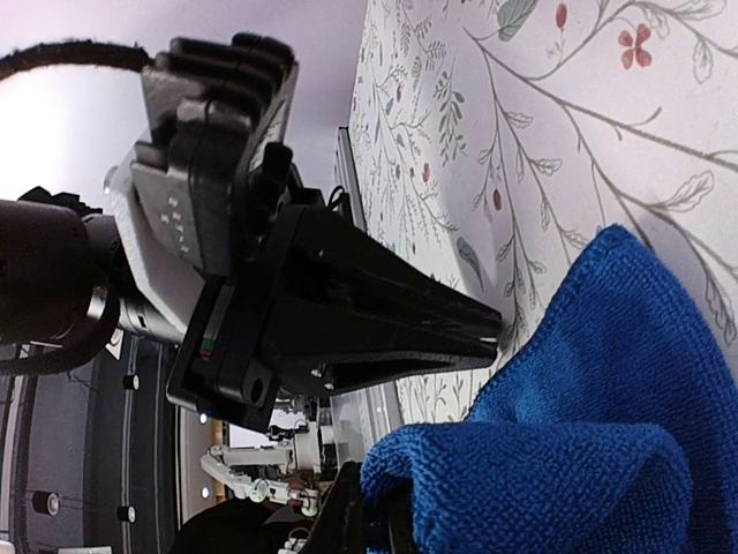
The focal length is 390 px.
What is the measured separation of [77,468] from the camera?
2.77 m

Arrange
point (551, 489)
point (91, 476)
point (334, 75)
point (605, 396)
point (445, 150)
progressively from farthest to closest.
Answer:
point (91, 476), point (334, 75), point (445, 150), point (605, 396), point (551, 489)

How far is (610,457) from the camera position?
0.06 m

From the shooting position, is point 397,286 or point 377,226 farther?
point 377,226

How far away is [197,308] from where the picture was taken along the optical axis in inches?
4.83

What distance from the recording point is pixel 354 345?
119mm

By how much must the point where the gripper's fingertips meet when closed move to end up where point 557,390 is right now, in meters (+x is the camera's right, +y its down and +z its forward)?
(0.051, -0.019, 0.006)

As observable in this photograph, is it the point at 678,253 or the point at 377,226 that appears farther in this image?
the point at 377,226

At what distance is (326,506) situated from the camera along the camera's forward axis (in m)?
0.07

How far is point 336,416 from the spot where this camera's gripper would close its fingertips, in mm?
667

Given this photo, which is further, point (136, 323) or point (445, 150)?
point (445, 150)

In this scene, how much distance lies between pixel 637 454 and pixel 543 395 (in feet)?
0.17

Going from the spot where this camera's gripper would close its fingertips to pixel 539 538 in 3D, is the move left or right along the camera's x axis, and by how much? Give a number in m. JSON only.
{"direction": "right", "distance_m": 0.026}

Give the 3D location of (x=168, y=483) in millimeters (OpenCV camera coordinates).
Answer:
(-2273, 2343, 3597)

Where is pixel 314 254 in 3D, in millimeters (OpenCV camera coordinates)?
(-19, -7, 129)

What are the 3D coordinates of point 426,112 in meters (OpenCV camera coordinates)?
(0.031, -0.091, 0.208)

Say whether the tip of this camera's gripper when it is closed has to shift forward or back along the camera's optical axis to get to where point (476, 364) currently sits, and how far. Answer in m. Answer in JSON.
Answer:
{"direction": "forward", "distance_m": 0.041}

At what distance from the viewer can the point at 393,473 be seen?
7.3 centimetres

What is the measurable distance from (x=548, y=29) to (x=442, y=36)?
9.3 cm

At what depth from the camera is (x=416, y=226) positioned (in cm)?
23.6

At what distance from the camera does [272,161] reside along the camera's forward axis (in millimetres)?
90

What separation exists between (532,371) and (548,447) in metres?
0.05

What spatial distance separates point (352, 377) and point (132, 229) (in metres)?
0.10

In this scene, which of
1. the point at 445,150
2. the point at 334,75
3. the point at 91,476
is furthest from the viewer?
the point at 91,476

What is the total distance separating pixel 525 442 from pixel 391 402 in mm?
258

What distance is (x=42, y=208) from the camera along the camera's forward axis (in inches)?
4.38

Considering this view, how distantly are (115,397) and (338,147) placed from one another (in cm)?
416.9
